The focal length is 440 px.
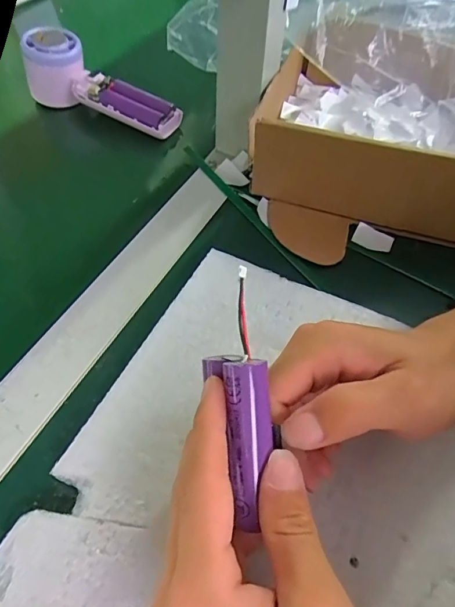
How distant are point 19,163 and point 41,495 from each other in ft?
1.93

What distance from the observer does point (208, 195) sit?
38.2cm

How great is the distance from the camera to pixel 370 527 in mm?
218

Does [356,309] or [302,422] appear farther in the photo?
[356,309]

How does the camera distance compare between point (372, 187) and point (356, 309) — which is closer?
point (356, 309)

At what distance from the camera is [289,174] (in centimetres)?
34.6

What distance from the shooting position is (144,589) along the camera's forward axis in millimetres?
199

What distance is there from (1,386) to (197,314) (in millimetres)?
125

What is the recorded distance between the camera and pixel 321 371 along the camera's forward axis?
190 millimetres

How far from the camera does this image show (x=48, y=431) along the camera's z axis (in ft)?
0.82

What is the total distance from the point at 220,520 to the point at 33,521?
0.373 ft

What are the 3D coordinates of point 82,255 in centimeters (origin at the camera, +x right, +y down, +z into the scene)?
(-25.4, -8.5, 77.8)

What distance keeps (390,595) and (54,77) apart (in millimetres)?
488

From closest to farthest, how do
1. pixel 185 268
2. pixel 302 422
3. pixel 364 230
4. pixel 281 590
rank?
1. pixel 281 590
2. pixel 302 422
3. pixel 185 268
4. pixel 364 230

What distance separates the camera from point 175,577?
0.14 meters

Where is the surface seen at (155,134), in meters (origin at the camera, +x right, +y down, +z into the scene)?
(-0.069, -0.161, 0.425)

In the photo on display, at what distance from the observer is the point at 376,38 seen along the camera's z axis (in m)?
0.36

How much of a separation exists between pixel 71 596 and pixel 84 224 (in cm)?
63.5

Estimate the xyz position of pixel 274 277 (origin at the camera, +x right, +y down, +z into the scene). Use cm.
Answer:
(3.3, -1.8, 30.8)

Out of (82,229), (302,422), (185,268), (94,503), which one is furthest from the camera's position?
(82,229)

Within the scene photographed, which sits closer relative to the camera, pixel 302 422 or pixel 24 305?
pixel 302 422

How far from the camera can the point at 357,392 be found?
179 mm

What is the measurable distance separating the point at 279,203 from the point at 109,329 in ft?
0.58
